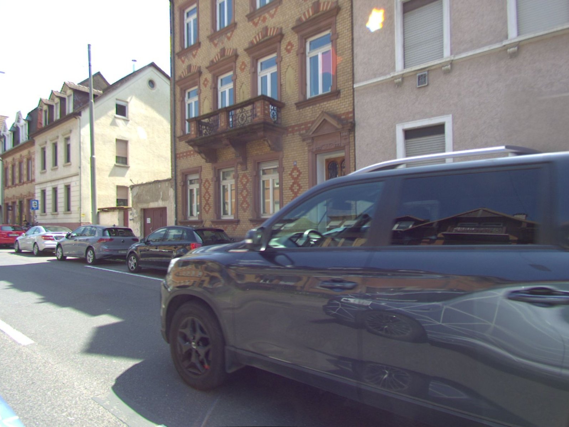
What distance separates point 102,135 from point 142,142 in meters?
2.97

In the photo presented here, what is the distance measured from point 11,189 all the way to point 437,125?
36.5m

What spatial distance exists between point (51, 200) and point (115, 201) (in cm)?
557

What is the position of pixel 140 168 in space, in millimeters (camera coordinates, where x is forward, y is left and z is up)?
(25611, 10671, 3236)

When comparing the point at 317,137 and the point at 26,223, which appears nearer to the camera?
the point at 317,137

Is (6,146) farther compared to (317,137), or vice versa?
(6,146)

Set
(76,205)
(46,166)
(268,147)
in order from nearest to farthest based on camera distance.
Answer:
(268,147) → (76,205) → (46,166)

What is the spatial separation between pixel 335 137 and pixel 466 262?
8677mm

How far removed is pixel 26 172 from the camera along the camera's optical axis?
94.4ft

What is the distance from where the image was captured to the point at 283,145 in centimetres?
1191

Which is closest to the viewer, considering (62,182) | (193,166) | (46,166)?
(193,166)

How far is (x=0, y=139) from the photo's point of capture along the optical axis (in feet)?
110

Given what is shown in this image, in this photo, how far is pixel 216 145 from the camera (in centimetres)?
1305

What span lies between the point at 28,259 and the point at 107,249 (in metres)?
5.09

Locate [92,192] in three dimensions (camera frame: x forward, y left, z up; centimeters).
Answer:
(2287, 1275, 135)

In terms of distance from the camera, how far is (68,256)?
1329 centimetres

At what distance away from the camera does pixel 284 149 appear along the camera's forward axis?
469 inches

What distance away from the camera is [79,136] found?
72.9ft

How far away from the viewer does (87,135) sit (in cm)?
2256

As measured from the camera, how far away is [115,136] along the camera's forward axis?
24.2 metres

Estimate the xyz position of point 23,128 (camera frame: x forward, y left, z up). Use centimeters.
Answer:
(2907, 2237, 709)

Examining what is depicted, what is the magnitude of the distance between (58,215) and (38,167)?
5841 mm

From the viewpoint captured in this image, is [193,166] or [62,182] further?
[62,182]
